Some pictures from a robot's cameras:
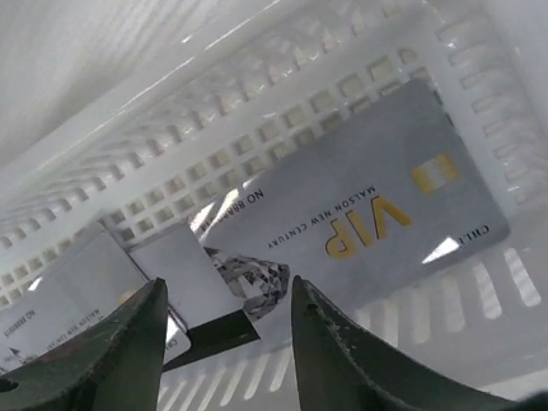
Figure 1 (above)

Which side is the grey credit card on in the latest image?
right

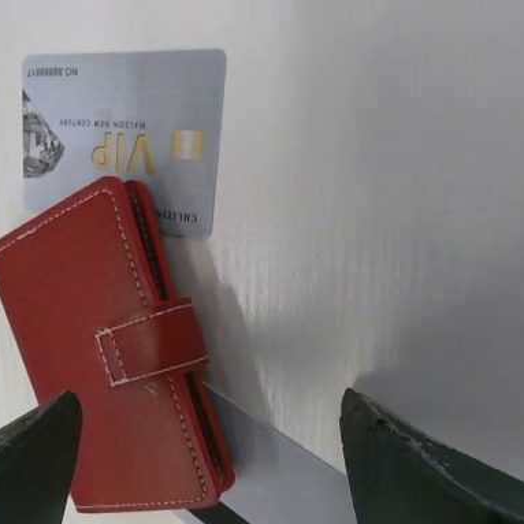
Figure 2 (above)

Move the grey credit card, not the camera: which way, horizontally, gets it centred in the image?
right

